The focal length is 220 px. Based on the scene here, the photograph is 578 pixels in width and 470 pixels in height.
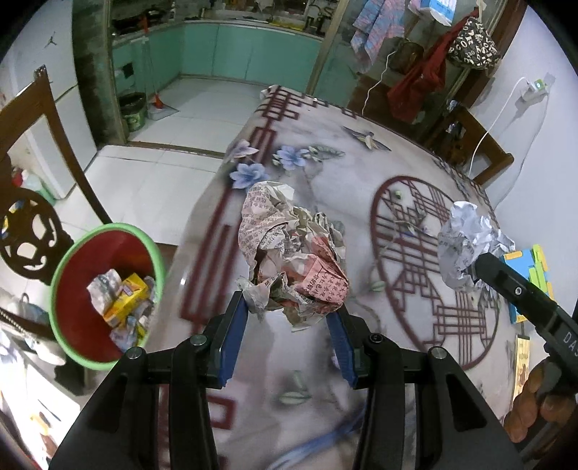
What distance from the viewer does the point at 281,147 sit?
1.225 ft

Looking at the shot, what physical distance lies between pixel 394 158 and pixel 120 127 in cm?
171.2

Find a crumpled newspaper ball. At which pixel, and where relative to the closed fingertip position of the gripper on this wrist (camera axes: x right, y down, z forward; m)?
(289,253), offset (0.002, -0.027, -0.027)

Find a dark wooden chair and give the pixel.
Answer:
(32, 217)

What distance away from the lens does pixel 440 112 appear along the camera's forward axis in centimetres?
80.9

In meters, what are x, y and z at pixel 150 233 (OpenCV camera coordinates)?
(-0.696, -0.022, 0.999)

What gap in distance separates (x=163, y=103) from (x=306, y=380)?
2305 millimetres

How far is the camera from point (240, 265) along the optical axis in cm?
24.8

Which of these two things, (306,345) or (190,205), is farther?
(190,205)

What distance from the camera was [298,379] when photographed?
0.199 metres

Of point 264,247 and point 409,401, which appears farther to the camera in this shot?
point 409,401

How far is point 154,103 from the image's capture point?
141.3cm

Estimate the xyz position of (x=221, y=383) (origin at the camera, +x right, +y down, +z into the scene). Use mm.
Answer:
(-22, 49, 61)

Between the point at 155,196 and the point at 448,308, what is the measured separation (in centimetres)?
135.4

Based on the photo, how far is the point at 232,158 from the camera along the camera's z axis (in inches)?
13.09

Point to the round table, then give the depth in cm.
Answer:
(361, 172), 39.6 cm

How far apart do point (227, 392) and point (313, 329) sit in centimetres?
11.7

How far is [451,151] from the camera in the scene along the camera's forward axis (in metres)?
0.779

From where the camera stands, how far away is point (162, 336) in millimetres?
187
